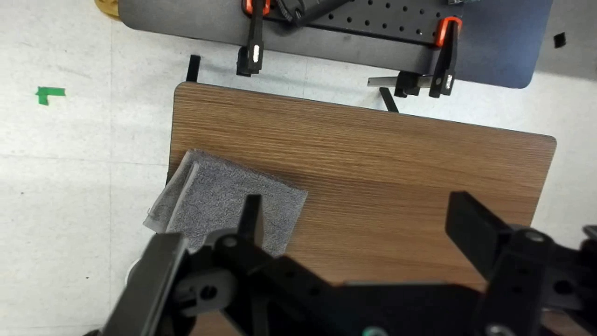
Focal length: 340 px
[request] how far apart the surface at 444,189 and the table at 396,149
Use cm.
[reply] 11.2cm
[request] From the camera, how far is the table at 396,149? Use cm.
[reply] 51.7cm
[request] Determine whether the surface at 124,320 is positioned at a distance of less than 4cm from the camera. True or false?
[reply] false
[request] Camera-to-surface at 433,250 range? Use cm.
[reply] 57.8cm
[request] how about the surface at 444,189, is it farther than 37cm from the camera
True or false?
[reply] true
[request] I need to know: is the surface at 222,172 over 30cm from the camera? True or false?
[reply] true
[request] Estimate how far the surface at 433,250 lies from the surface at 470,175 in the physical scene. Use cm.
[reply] 13.9cm
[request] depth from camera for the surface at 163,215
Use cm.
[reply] 47.3cm
